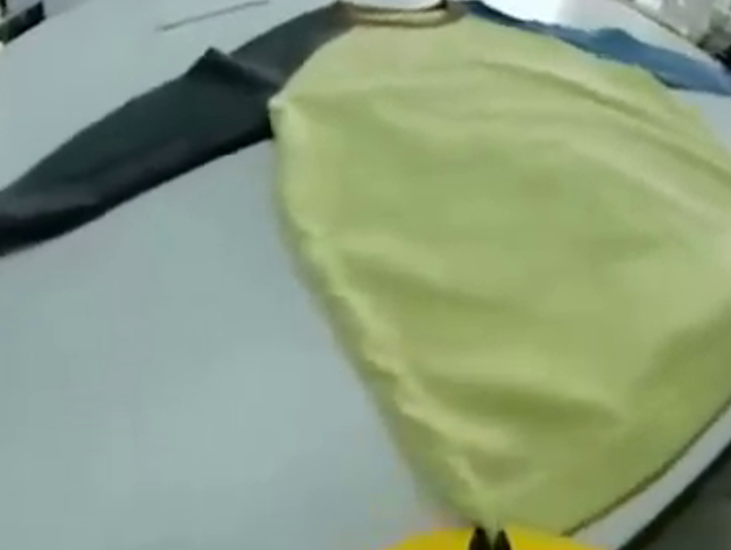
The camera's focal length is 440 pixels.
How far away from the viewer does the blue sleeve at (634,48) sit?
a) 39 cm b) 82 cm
a
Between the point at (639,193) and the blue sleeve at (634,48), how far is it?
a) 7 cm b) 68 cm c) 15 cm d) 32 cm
d
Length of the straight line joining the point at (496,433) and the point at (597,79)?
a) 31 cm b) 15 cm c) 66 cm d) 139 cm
a
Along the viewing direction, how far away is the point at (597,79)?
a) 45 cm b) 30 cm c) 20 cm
b
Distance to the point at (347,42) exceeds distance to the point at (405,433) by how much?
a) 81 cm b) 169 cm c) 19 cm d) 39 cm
c
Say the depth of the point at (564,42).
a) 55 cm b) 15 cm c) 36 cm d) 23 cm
c
